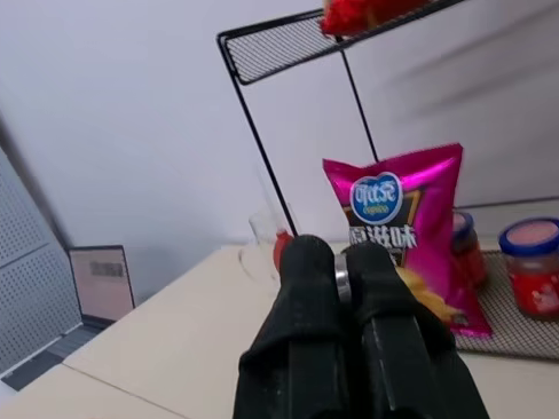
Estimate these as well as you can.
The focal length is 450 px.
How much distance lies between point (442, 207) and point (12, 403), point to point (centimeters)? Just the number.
69.8
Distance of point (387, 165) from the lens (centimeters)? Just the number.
43.5
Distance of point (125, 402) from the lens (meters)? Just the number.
0.558
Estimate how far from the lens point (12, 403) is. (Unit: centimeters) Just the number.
68.4
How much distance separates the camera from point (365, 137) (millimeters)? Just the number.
634
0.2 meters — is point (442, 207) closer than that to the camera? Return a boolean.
False
